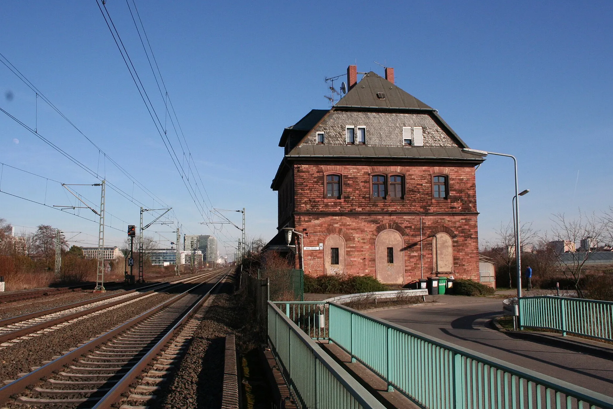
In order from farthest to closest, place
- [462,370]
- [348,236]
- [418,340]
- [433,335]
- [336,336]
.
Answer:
[348,236] > [433,335] > [336,336] > [418,340] > [462,370]

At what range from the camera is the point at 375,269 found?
31519mm

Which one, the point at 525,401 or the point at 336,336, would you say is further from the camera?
the point at 336,336

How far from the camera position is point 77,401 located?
23.6 feet

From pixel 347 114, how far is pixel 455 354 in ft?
93.2

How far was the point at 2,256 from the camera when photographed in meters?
38.5

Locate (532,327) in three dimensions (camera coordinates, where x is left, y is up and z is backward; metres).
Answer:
(-6.36, -3.44, -14.58)

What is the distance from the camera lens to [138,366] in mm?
9279

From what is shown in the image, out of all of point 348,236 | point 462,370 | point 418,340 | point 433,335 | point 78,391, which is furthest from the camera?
point 348,236

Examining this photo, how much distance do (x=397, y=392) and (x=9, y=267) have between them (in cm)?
3806

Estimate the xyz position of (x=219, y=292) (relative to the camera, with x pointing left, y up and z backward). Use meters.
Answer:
(5.90, -6.00, -35.06)

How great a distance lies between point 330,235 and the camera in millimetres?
31168

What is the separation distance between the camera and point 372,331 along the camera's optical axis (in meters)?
8.44

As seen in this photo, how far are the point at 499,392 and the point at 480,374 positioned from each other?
0.38 m

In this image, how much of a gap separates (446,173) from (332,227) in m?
8.35

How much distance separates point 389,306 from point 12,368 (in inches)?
664

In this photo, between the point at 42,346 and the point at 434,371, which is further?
the point at 42,346

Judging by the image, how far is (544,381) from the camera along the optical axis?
3.80 m

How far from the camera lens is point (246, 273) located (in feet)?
95.3

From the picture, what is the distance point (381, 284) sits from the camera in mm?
29716

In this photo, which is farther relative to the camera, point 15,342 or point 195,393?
point 15,342

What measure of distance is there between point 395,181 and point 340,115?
17.8 ft

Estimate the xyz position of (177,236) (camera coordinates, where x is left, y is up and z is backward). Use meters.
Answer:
(18.24, -4.50, -72.53)
